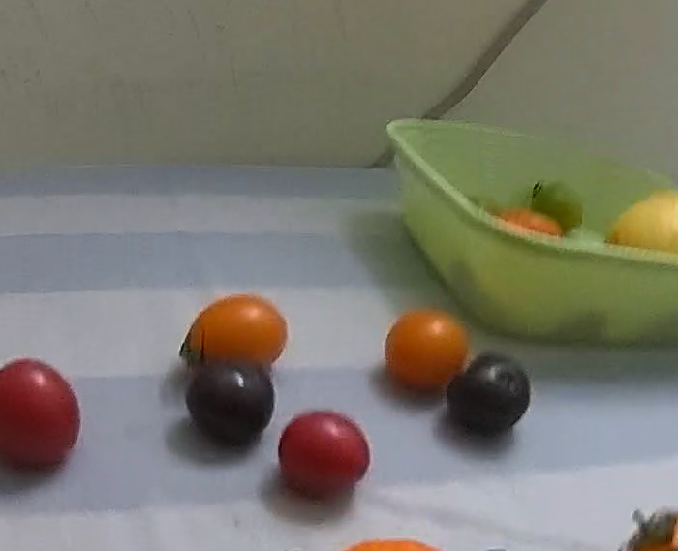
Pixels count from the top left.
**Question:** Tell me the distance from the viewpoint to the point at 455,29. (Unit: inches) Just the number.
**Answer:** 19.4

**Question:** Any idea how far the point at 137,332 is from the point at 244,105? (Unit: inches) Just the number.
**Answer:** 9.6

**Question:** what is distance of the point at 294,256 to the camera
(Unit: inches) Just the number.
**Answer:** 13.9

